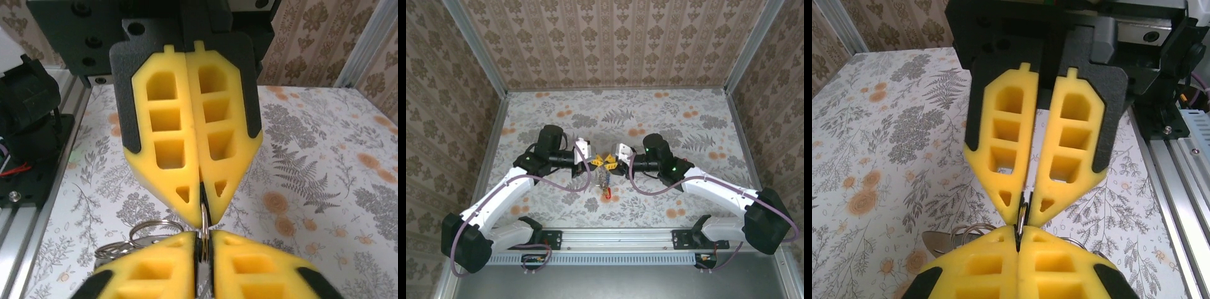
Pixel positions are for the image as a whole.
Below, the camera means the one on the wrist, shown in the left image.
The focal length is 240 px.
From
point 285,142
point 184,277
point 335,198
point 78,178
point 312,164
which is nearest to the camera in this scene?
point 184,277

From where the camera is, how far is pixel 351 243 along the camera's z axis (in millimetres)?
338

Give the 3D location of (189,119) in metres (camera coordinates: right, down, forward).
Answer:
(-0.004, -0.010, 0.085)

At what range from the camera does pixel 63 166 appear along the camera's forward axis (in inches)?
15.03

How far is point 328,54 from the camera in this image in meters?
0.69

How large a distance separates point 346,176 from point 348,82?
44.6cm

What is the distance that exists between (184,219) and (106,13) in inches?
3.22

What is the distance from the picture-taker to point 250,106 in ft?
0.29

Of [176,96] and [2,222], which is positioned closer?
[176,96]

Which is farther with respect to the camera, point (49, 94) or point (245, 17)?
point (49, 94)

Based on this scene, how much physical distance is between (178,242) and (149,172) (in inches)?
1.00

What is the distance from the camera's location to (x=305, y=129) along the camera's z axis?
519mm

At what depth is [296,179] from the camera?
1.356ft

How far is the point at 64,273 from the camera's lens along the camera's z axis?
10.70 inches

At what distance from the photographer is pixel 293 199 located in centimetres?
38.2

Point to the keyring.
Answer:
(203,218)

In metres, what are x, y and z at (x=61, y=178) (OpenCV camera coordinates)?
(-0.211, 0.043, 0.367)

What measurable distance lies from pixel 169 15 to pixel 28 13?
0.61 meters
